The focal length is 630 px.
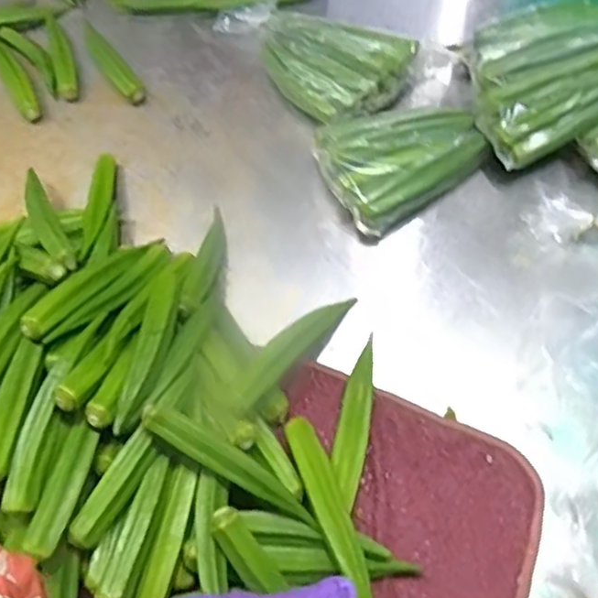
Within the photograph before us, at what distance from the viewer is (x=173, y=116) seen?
0.658 meters

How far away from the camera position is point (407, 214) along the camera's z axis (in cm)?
56.0

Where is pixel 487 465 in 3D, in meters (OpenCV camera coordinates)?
(0.139, 0.123, 0.466)

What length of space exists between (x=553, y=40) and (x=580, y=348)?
270mm

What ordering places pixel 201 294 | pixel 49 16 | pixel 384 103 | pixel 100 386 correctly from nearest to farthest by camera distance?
pixel 100 386 → pixel 201 294 → pixel 384 103 → pixel 49 16

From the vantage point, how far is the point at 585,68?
1.770 feet

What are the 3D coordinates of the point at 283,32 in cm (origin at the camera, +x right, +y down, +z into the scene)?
(-1.6, -27.3, 64.1)

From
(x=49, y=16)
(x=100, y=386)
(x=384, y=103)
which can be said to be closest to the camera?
(x=100, y=386)

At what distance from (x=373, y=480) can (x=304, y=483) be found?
56 mm

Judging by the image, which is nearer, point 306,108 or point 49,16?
point 306,108

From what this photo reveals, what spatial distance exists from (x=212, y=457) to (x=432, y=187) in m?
0.299

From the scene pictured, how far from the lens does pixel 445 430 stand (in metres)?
0.479

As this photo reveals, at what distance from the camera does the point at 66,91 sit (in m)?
0.662

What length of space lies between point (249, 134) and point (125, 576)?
0.422 m

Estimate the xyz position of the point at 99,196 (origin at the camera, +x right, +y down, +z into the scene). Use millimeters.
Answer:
(-183, -94, 571)

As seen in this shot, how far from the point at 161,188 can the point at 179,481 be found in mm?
302

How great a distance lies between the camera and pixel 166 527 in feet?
1.364

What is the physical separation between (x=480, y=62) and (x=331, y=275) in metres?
0.238

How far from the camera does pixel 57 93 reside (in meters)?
0.663

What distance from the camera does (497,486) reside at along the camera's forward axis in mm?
460

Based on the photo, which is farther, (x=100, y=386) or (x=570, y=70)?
(x=570, y=70)

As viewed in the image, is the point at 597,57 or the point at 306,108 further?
the point at 306,108

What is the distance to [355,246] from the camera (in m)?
0.565
